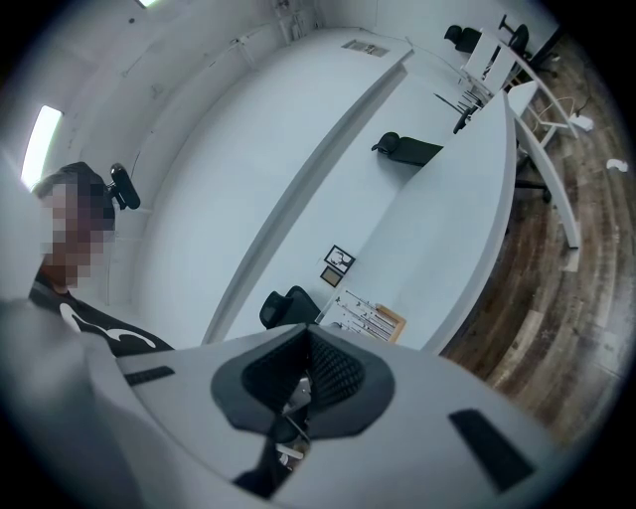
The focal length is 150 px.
Find which of the surface at (378, 242) and the surface at (195, 342) lies farther from the camera.
(A) the surface at (195, 342)
(B) the surface at (378, 242)
A
For the log: distance between the surface at (195, 342) and the surface at (182, 253)?
(A) 196.2 centimeters
(B) 96.3 centimeters
(C) 137.4 centimeters
(D) 67.5 centimeters
B
Find the depth of the surface at (192, 141).
(A) 65.5 centimeters
(B) 111.7 centimeters
B
Distance of the surface at (204, 187) from camera < 300 centimeters?
(A) No
(B) Yes
B
Give me the depth of the surface at (182, 253).
(A) 240.0 centimeters
(B) 57.7 centimeters
(C) 489.5 centimeters
(D) 117.6 centimeters
D
So how far away from us is the surface at (351, 153) in this picture?
(A) 106.3 centimeters
(B) 153.4 centimeters
A
